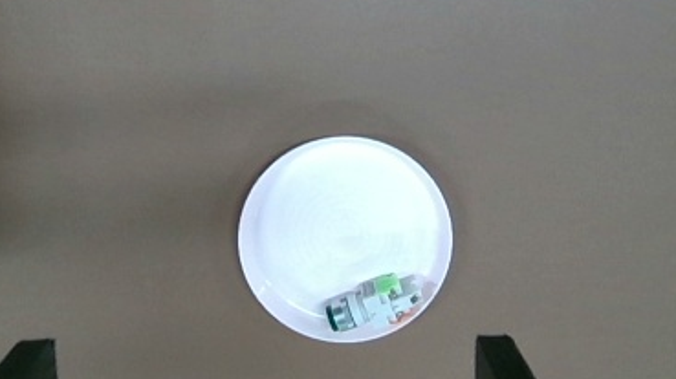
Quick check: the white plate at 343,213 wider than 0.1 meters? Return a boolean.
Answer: True
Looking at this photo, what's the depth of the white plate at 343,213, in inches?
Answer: 24.2 inches
